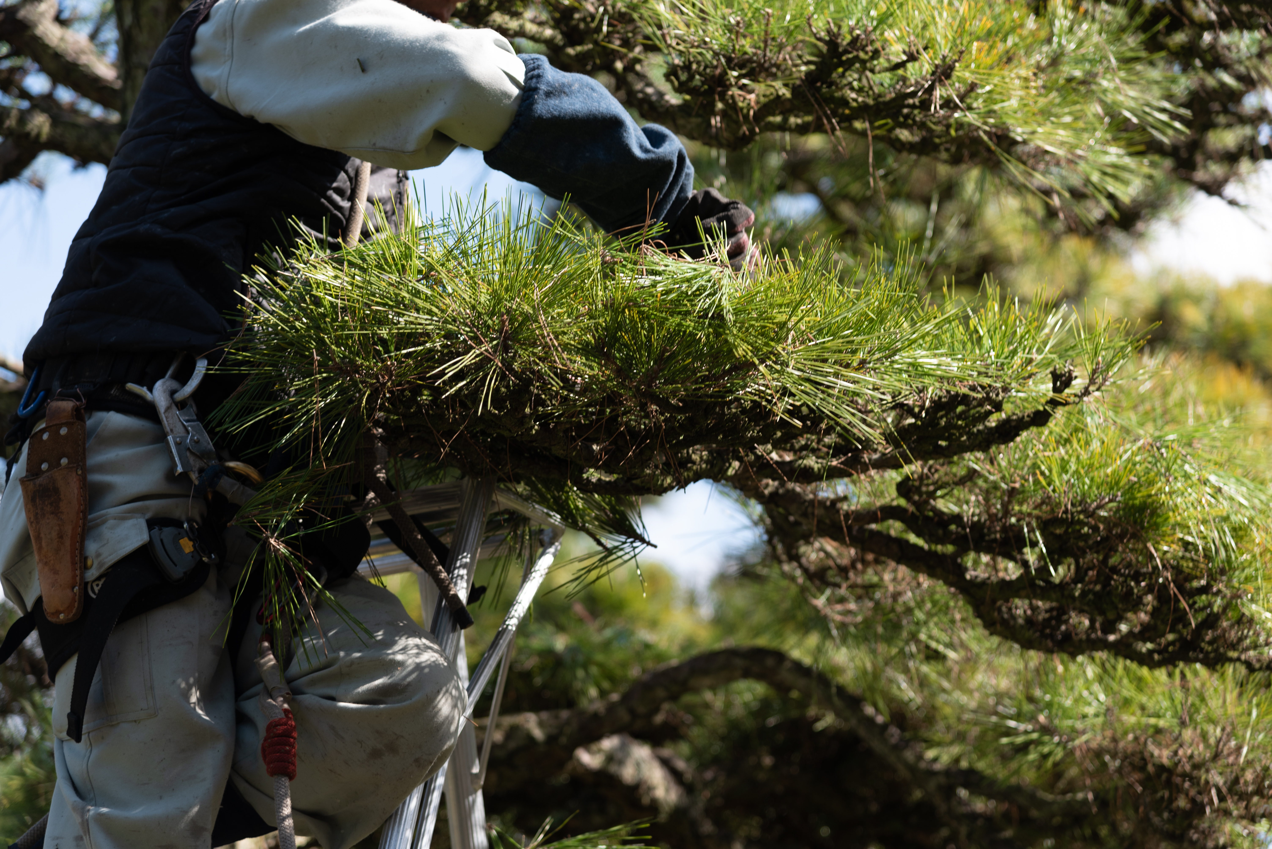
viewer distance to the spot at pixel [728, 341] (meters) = 1.39
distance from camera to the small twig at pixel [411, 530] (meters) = 1.56
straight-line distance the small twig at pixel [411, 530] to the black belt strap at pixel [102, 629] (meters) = 0.33
